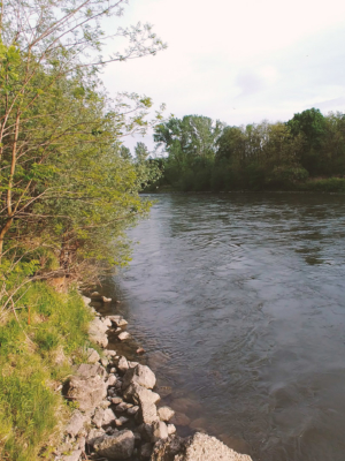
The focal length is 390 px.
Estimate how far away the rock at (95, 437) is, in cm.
539.6
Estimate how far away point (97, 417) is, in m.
5.859
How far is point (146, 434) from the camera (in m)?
5.559
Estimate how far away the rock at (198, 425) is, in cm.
618.9
